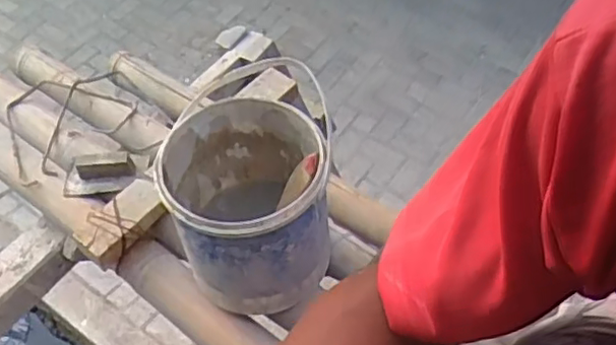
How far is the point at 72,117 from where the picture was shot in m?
0.935

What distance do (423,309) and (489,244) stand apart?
0.212ft

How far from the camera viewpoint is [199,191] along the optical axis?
0.767 meters

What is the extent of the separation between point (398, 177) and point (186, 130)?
5.323 feet

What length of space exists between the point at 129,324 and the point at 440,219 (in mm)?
1968

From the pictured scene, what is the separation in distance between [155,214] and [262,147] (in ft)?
0.535

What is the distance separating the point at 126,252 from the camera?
798 millimetres

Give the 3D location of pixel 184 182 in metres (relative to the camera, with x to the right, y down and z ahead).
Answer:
(-0.139, 0.011, 0.726)

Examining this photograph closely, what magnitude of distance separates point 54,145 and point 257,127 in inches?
13.85

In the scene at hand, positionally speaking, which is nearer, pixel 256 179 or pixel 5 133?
pixel 256 179

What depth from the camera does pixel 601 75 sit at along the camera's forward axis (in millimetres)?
245

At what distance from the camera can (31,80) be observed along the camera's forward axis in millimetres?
1040

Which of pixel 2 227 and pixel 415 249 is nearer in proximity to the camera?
pixel 415 249

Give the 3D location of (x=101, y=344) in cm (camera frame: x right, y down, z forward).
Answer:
(-68.6, 57.1, 213.3)

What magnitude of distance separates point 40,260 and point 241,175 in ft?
1.033

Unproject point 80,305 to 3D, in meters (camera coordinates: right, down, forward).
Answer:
(-0.784, 0.461, 2.219)

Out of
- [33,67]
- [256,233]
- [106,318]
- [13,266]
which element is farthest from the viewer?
[106,318]

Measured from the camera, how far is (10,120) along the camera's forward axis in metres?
0.952

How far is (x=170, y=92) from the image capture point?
0.980 m

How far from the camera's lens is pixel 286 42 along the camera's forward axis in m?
2.371

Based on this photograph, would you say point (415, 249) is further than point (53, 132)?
No

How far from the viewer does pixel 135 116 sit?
92.7 cm

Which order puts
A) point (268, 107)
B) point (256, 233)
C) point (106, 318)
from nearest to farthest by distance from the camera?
point (256, 233), point (268, 107), point (106, 318)
